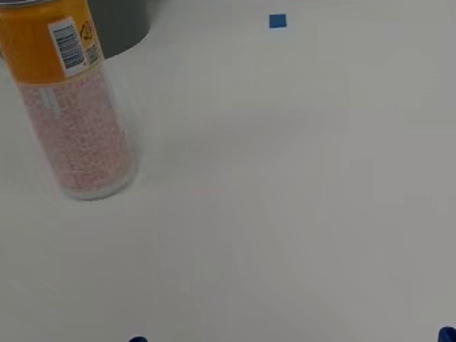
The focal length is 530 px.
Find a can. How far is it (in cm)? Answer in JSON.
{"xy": [48, 38], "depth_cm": 27.6}
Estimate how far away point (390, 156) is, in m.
0.371
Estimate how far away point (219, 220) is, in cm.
32.7
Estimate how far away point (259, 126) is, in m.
0.410
